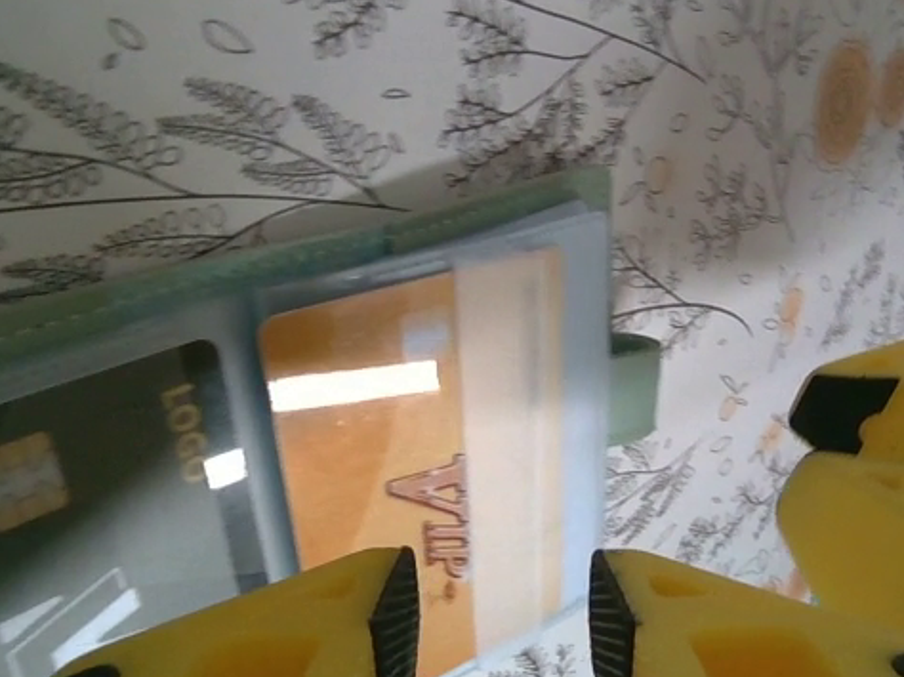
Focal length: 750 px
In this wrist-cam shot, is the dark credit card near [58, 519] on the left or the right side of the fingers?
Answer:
Left.
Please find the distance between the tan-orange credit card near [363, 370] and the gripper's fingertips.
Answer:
41 mm.
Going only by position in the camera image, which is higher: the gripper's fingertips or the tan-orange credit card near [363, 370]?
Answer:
The tan-orange credit card near [363, 370].
